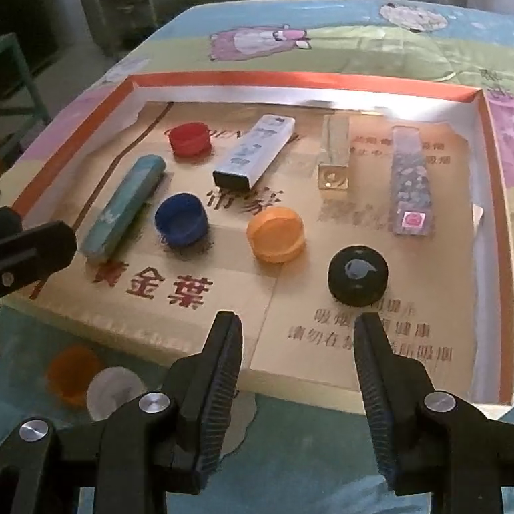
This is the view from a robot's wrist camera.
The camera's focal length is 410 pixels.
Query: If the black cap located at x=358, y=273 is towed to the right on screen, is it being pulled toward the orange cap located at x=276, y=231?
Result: no
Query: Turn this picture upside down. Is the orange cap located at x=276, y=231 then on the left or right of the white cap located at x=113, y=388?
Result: left
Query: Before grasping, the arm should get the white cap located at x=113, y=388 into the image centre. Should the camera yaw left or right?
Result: left
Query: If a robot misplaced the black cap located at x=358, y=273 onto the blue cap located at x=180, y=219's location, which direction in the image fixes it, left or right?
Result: right
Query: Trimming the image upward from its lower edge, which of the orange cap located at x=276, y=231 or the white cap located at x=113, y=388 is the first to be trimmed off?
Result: the white cap
